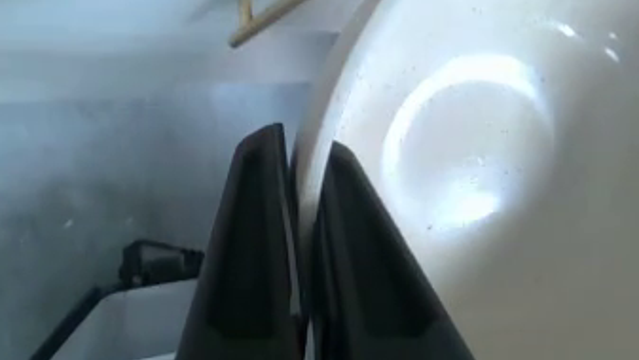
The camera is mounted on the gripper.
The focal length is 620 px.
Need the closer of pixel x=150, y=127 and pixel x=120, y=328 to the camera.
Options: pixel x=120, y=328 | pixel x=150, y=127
pixel x=120, y=328
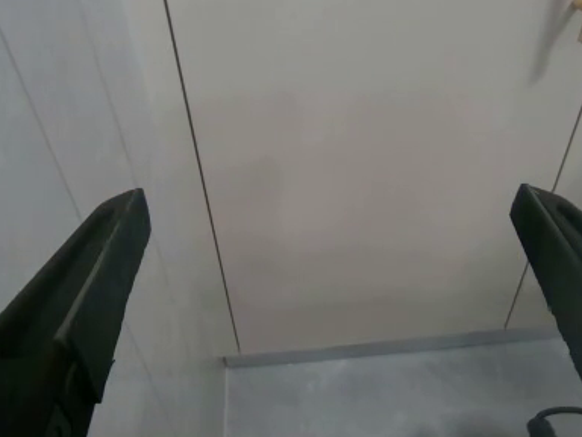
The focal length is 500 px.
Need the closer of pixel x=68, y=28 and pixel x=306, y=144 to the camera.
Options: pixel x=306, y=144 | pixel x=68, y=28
pixel x=68, y=28
